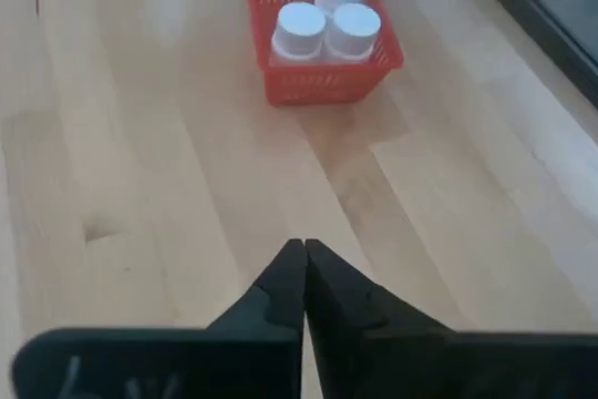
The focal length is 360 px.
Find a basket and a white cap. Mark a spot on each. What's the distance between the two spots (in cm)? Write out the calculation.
Basket: at (300, 84), depth ≈ 28.2 cm
White cap: at (353, 28), depth ≈ 27.4 cm
Gap across the image ≈ 5.7 cm
Depth gap = 28.2 - 27.4 = 0.8 cm
Distance = √(gap across the image² + depth gap²) = √(5.7² + 0.8²) = 5.8 cm
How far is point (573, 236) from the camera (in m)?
0.292
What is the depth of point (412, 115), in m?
0.337
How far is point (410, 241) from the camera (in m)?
0.279
